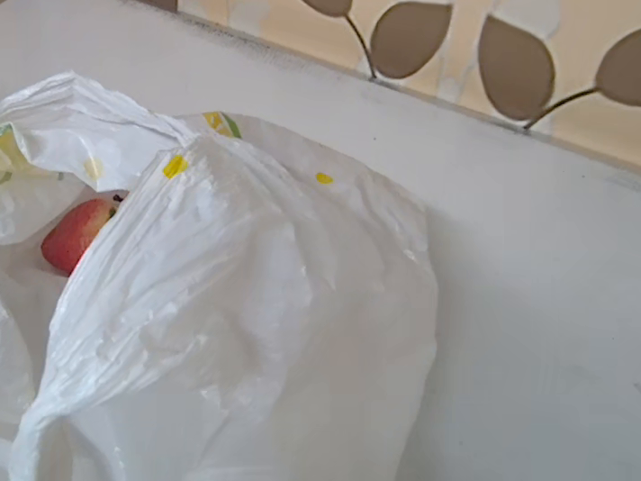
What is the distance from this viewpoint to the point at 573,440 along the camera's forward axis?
413mm

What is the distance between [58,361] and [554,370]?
0.342m

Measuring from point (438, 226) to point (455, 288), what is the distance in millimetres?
60

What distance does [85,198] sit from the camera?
327 millimetres

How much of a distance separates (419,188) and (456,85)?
0.501 ft

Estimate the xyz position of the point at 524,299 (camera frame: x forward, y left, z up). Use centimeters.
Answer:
(48.0, -14.1, -3.8)

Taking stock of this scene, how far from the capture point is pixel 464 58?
62.4 centimetres

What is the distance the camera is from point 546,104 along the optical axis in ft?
2.026

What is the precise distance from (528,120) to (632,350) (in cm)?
24.9

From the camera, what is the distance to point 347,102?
622 mm

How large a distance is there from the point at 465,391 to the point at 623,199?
9.45 inches

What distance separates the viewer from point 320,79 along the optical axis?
64.4cm

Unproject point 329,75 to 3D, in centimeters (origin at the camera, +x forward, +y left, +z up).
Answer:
(64.4, -0.5, 16.4)

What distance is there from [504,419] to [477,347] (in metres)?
0.049

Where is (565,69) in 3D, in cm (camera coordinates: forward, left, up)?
(59.3, -21.3, 14.6)

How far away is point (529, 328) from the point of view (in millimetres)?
464

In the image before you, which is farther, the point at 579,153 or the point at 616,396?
the point at 579,153

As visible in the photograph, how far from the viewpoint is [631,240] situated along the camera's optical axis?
0.530 meters

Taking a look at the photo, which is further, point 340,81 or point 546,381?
point 340,81

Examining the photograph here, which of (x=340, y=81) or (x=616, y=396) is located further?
(x=340, y=81)

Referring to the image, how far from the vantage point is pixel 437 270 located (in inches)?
19.24
